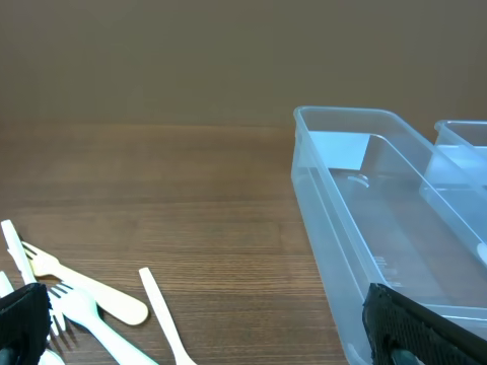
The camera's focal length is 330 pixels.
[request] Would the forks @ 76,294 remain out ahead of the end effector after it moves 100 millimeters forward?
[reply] yes
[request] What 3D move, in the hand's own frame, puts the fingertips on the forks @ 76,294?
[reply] left 11.1 centimeters, down 13.4 centimeters, forward 13.6 centimeters
